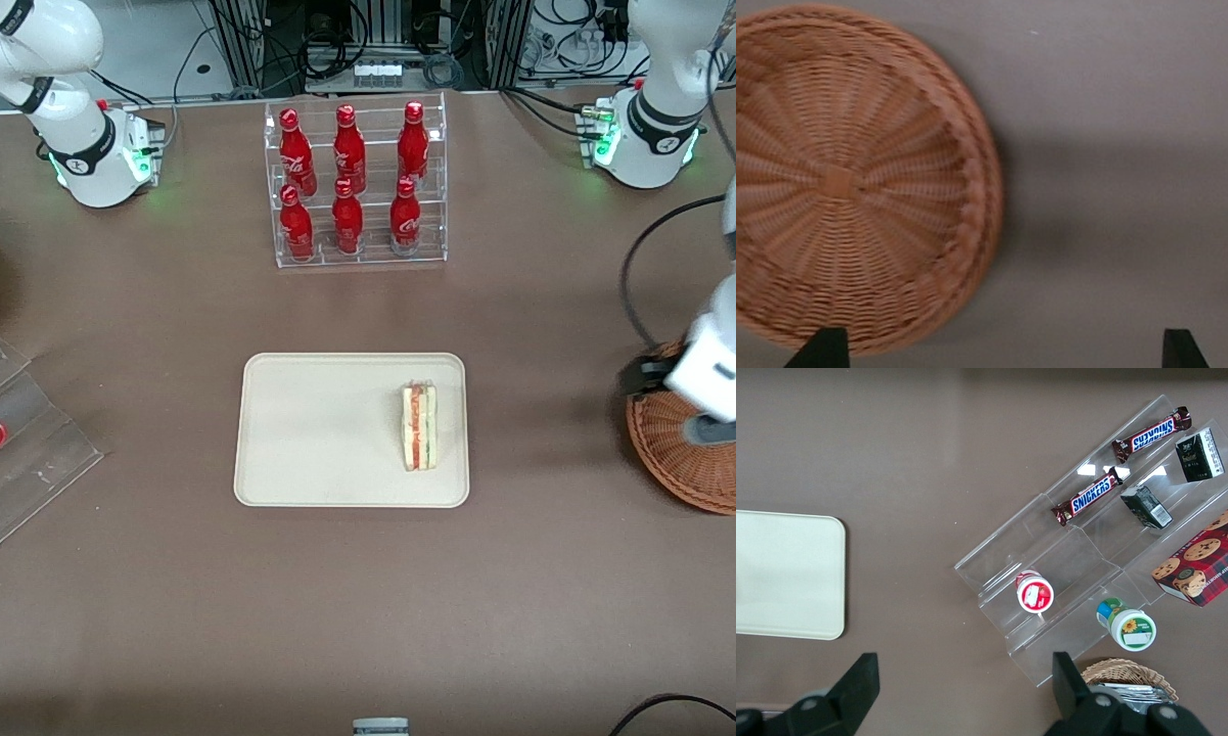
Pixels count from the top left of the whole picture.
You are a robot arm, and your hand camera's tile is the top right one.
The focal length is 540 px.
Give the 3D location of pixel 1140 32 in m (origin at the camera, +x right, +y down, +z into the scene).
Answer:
(0.132, -0.127, 0.430)

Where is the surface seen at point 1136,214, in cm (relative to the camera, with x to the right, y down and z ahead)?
(13.9, 2.7, 46.7)

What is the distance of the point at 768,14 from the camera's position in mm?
422

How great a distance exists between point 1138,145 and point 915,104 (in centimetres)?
19.4

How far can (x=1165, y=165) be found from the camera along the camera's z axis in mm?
453

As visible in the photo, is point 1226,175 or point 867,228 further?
point 867,228

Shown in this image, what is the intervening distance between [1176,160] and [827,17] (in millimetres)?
306

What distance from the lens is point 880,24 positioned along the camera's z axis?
40.9 cm

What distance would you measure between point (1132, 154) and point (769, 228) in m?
0.333

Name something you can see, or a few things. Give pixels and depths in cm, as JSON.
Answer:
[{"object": "basket", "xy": [824, 178], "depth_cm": 49.2}]

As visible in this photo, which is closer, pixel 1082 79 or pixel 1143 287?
pixel 1082 79

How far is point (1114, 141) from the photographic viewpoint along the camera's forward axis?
0.455 m

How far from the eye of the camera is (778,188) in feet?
1.647

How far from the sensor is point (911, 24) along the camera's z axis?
1.506ft

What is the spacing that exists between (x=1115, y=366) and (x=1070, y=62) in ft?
0.953

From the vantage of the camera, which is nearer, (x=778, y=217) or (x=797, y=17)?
(x=797, y=17)

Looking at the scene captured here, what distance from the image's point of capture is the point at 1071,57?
44.4cm

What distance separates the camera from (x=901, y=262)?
19.68 inches
